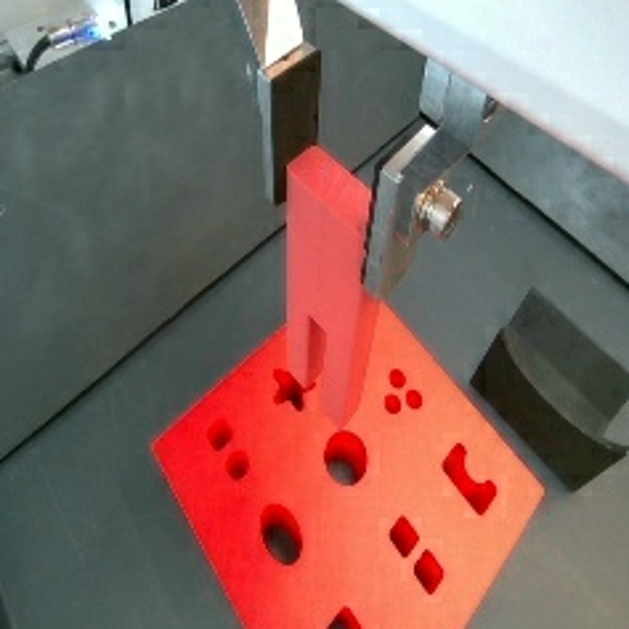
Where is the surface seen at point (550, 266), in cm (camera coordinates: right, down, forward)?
(29.3, -4.5, 51.6)

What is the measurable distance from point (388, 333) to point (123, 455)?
0.259 metres

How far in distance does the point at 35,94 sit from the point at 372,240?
32.0cm

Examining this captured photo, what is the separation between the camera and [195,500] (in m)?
0.315

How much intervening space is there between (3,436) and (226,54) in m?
0.345

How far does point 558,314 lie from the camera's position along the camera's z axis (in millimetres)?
439

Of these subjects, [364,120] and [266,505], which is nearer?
[266,505]

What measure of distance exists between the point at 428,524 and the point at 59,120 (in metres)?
0.384

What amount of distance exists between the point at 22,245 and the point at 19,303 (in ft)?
0.125

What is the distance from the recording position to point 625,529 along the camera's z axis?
37.8 cm

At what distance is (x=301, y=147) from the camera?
156mm

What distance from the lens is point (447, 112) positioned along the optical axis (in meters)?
0.109

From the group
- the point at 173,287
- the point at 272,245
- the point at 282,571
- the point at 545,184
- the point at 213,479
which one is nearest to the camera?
the point at 282,571

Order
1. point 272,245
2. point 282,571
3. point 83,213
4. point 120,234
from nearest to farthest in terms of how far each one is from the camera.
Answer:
point 282,571
point 83,213
point 120,234
point 272,245

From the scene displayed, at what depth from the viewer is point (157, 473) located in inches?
14.63

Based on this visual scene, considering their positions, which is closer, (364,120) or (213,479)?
(213,479)

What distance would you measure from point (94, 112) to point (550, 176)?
1.746 ft

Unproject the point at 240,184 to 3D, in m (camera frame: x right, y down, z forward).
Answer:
(-0.084, -0.111, 0.470)

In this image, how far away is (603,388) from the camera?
42.0cm

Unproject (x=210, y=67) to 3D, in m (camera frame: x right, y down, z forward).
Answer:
(-0.107, -0.192, 0.424)

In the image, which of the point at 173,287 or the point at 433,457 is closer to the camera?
the point at 433,457

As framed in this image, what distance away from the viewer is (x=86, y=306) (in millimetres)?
386

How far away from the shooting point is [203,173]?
44.4 cm
